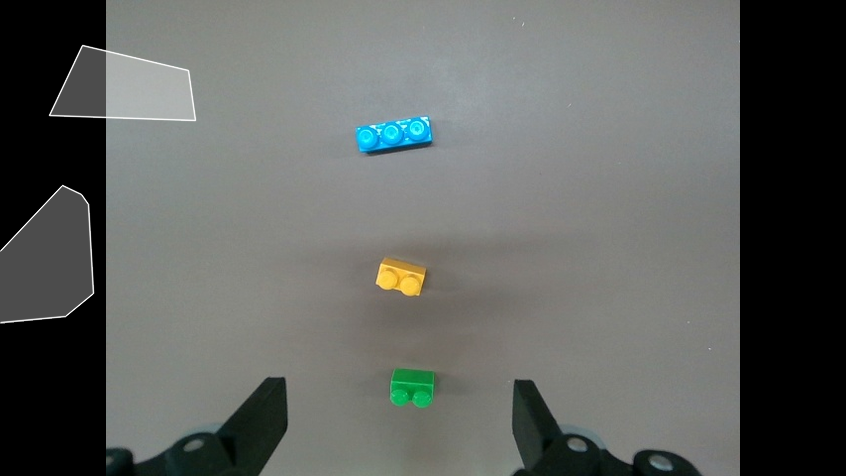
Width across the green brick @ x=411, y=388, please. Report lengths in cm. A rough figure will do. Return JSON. {"answer_cm": 5}
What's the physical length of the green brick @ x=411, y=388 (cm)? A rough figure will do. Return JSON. {"answer_cm": 6}
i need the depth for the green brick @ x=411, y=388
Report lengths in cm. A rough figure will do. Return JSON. {"answer_cm": 56}
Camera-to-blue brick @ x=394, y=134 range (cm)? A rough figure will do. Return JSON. {"answer_cm": 47}
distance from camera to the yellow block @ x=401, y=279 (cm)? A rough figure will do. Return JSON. {"answer_cm": 52}
